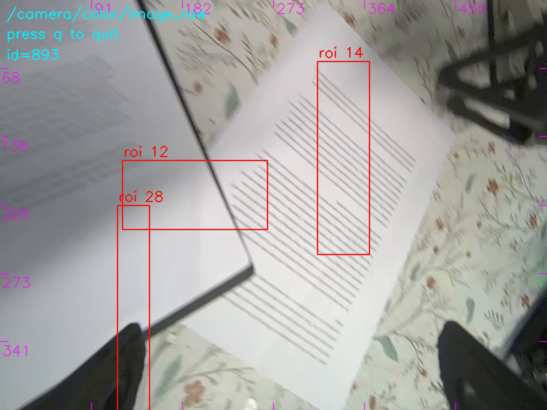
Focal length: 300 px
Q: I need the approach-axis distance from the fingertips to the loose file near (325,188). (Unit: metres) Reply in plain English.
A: I'd say 0.178 m.
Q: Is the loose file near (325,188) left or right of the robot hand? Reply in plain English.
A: Right, judging by the image.
